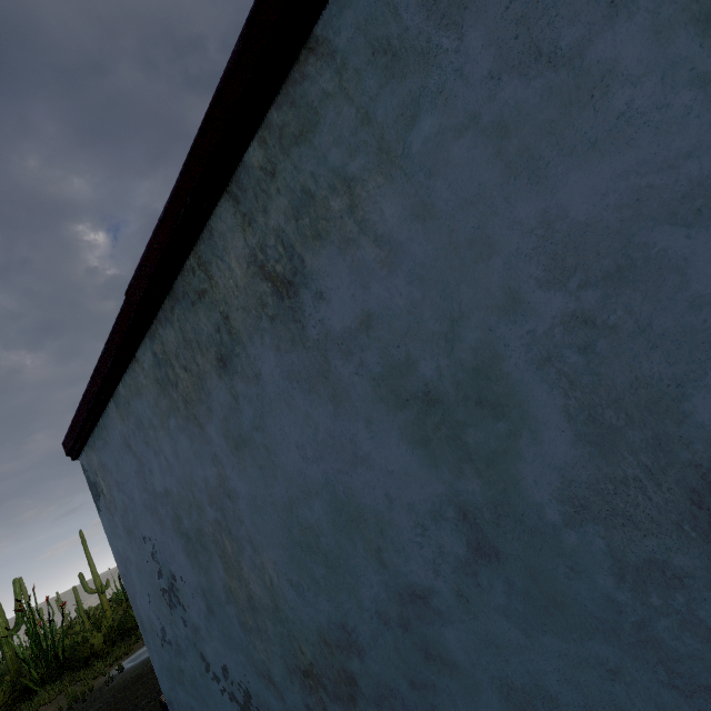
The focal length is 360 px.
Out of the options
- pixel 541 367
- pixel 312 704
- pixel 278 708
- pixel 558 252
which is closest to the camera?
pixel 558 252

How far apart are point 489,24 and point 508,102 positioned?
0.23 m

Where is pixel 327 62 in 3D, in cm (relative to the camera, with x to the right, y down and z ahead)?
(-11, -114, 138)

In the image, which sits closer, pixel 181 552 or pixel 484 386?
pixel 484 386

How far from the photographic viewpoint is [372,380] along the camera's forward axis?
4.87 feet

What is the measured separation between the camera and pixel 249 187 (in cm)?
175

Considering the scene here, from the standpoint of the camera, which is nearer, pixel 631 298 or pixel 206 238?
pixel 631 298

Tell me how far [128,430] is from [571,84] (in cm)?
373

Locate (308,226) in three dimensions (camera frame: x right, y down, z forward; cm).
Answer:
(-21, -57, 157)

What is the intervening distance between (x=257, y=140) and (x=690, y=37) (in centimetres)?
153

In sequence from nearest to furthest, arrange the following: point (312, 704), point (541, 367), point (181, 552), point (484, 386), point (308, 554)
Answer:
point (541, 367)
point (484, 386)
point (308, 554)
point (312, 704)
point (181, 552)

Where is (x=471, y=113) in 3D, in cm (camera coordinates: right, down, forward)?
(36, -75, 110)

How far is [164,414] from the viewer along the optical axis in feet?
8.89

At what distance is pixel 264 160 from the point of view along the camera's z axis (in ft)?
5.45

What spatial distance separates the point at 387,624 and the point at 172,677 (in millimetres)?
3300

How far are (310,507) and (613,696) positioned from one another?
131 centimetres

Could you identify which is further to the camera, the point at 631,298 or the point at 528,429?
the point at 528,429

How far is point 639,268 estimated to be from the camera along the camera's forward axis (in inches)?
36.1

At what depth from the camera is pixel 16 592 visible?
22047 mm

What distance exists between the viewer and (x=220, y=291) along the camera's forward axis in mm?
2033

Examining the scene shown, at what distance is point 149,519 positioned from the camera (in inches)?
127

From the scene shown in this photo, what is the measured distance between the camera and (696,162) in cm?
83

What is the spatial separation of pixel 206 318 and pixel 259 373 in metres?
0.56
